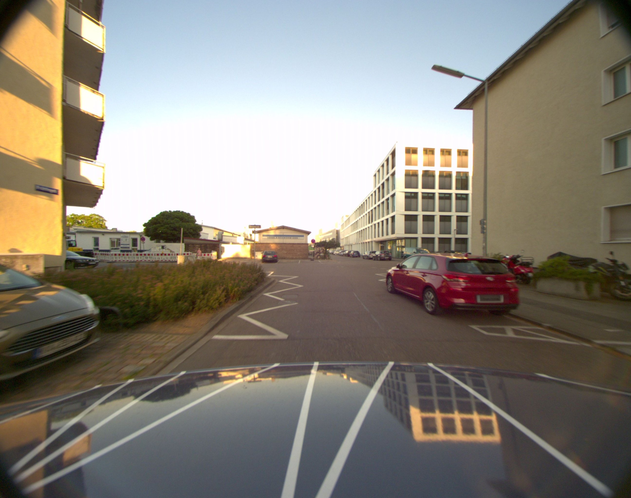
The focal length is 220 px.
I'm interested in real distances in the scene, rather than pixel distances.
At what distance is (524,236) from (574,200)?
2591 mm

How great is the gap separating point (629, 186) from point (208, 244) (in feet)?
114

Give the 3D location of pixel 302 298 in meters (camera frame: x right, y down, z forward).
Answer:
(-0.51, 1.65, 7.83)

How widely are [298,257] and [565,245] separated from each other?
1024 inches

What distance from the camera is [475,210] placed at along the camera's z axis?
49.9 ft

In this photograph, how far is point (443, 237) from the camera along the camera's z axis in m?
33.6

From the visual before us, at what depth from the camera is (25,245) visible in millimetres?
6850

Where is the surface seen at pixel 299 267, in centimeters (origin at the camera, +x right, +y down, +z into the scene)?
(-153, 139, 1933)

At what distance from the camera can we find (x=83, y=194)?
31.1 feet

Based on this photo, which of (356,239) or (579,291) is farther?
(356,239)

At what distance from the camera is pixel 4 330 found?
235cm

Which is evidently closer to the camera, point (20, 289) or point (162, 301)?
point (20, 289)

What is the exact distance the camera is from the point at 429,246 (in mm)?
33758

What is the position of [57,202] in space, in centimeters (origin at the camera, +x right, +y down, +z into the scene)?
(-893, -170, 763)

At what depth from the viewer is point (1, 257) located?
6.32 m

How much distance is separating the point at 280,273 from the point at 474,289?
11912 mm

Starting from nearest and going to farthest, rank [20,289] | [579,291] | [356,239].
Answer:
1. [20,289]
2. [579,291]
3. [356,239]

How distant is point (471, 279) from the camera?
4736mm

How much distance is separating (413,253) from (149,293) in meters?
28.1

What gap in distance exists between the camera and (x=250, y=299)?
274 inches

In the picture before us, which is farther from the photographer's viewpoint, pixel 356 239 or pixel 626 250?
pixel 356 239

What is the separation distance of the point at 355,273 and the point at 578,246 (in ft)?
34.7

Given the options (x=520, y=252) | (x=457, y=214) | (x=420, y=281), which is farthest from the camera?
(x=457, y=214)
